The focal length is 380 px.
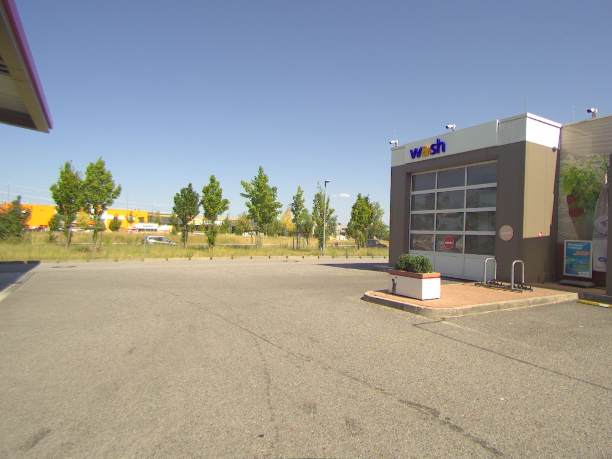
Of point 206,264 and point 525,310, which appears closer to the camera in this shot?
point 525,310

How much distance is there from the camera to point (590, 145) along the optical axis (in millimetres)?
10040

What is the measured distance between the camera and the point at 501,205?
34.2 feet

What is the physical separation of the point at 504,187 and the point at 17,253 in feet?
69.3

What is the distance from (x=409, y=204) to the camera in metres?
14.8

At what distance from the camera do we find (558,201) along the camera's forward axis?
10.7 meters

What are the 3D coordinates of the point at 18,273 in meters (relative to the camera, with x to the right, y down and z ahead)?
(-8.74, 1.29, 11.56)

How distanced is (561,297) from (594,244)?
266 centimetres

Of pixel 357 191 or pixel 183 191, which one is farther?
pixel 357 191

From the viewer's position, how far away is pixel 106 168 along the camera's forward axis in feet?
72.3

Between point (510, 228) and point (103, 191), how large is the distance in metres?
20.5

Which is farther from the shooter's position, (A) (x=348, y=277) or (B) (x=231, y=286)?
(A) (x=348, y=277)

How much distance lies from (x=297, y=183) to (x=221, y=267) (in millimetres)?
21033

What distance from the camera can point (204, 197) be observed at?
84.5 feet

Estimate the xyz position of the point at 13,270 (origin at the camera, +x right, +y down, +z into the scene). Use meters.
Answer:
(-9.14, 1.24, 11.91)

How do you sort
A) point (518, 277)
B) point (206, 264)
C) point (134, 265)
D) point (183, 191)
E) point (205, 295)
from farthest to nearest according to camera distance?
point (183, 191) → point (206, 264) → point (134, 265) → point (518, 277) → point (205, 295)

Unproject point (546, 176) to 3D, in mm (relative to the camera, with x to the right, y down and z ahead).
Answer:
(6798, -1447, 10569)

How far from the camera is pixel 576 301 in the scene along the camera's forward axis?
7727 mm

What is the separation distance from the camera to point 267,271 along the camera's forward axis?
1277 cm

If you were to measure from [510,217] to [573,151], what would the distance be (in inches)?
103

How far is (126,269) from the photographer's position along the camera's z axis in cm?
1300

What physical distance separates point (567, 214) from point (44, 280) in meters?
14.4

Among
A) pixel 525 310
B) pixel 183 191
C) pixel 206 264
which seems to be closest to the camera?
pixel 525 310
